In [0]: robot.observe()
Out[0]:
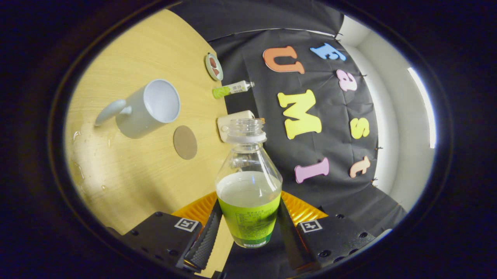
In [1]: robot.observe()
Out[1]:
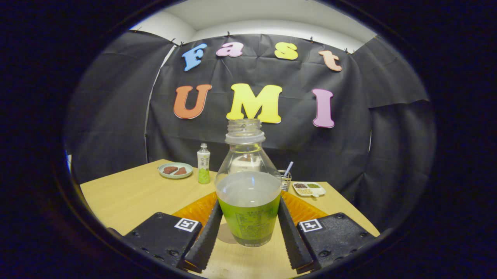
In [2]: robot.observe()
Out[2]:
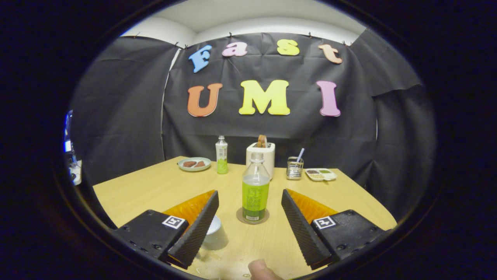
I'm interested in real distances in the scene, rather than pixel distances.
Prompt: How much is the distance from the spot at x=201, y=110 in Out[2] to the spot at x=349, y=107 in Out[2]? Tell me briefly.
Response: The distance is about 110.6 centimeters.

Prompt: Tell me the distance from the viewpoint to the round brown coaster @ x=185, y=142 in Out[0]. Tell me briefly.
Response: Maybe 32.6 centimeters.

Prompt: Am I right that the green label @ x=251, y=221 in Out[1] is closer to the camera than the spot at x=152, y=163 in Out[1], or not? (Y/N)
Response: Y

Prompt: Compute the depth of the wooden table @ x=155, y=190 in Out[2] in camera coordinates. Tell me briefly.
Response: It's 34.2 centimeters away.

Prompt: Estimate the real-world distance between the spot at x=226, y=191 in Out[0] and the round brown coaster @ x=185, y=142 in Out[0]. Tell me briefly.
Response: 28.7 centimeters or so.

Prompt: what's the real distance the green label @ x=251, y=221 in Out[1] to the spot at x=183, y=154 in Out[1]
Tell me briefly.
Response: They're about 85.3 centimeters apart.

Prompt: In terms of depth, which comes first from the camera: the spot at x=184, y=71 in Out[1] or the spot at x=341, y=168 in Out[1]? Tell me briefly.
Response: That would be the spot at x=341, y=168 in Out[1].

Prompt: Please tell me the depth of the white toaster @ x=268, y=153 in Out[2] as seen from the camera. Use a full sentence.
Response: The camera is 50.6 centimeters from the white toaster @ x=268, y=153 in Out[2].

